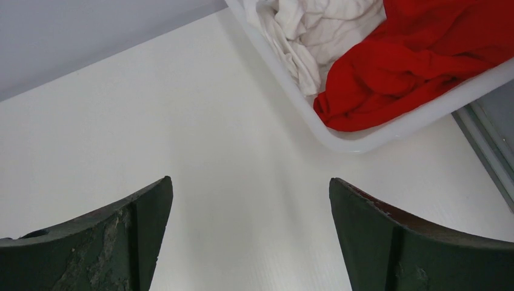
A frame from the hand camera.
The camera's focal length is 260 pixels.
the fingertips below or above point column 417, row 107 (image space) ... below
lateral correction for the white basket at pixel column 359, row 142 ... right
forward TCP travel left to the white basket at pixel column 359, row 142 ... 0.083 m
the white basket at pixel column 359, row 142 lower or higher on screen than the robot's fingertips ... higher
